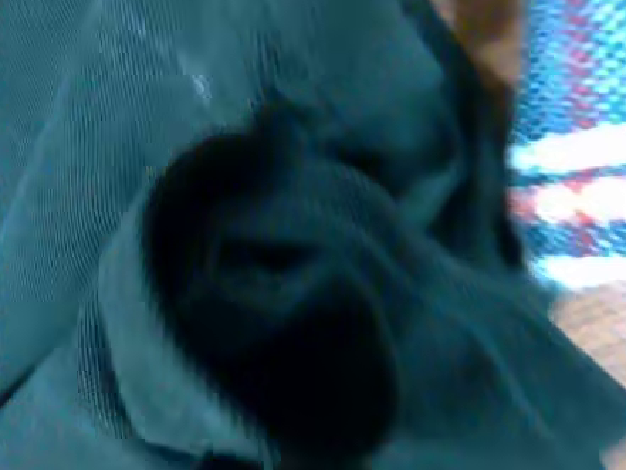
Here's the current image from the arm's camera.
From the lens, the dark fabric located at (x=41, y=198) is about 0.11 m away.
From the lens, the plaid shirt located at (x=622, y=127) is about 0.05 m away.
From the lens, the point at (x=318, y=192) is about 0.09 m away.
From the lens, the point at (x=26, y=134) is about 0.11 m away.
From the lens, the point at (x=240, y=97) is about 0.09 m away.
